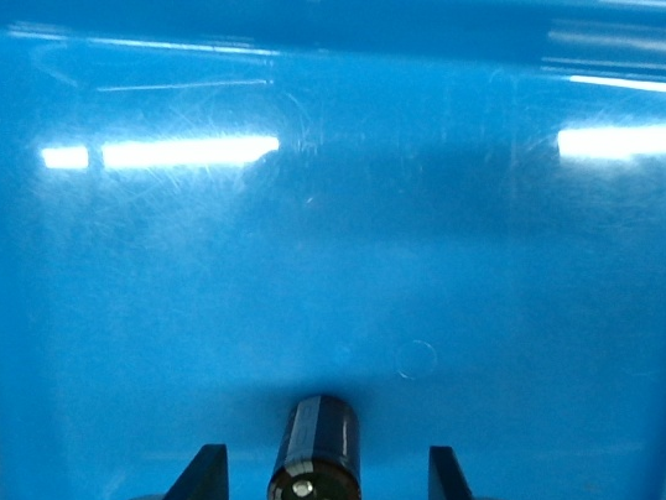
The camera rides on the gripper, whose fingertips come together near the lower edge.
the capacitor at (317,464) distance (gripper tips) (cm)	1.5
